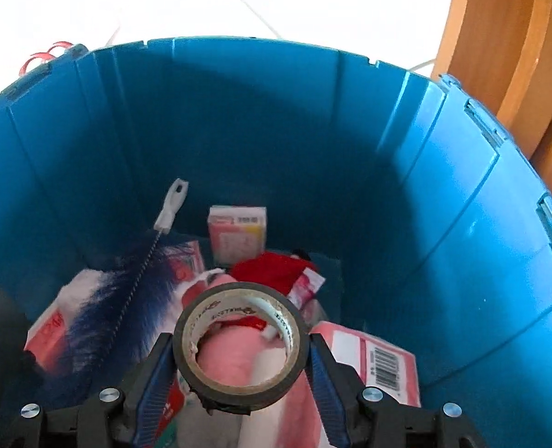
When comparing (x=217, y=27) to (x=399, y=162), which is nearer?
(x=399, y=162)

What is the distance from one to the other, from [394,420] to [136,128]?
1.208 feet

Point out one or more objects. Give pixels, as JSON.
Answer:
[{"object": "tape roll", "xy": [241, 346]}, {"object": "blue bin", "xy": [453, 236]}]

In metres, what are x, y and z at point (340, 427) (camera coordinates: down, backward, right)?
(0.059, -0.066, 0.021)

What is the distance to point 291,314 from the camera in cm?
11.5

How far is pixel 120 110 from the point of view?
0.940 feet

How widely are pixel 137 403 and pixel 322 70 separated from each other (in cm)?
30.2

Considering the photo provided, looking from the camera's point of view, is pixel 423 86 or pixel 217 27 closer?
pixel 423 86

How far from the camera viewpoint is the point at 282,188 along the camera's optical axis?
14.70 inches

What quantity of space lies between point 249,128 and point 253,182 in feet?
0.259

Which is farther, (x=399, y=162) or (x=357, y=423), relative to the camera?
(x=399, y=162)

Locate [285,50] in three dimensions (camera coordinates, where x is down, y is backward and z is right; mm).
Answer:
(-175, -245, 14)

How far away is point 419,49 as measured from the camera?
42.0cm

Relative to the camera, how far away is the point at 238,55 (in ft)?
0.824

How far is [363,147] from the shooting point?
1.055 feet

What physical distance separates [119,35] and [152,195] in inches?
15.52

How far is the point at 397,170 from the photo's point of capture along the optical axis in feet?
1.010

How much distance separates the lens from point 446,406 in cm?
6.3
